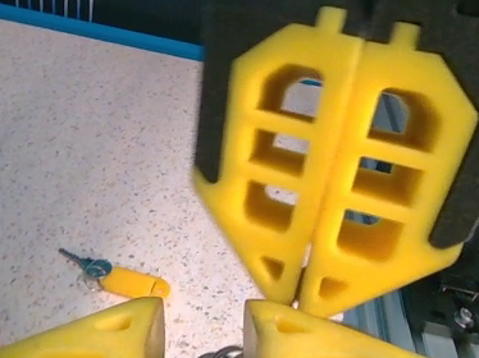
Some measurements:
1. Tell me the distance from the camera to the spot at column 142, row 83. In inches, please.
21.8
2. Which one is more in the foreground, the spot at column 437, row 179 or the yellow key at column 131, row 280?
spot at column 437, row 179
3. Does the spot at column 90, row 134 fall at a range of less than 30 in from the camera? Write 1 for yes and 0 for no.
1
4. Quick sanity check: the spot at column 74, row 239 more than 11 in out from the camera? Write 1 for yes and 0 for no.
1
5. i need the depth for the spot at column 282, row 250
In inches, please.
3.9
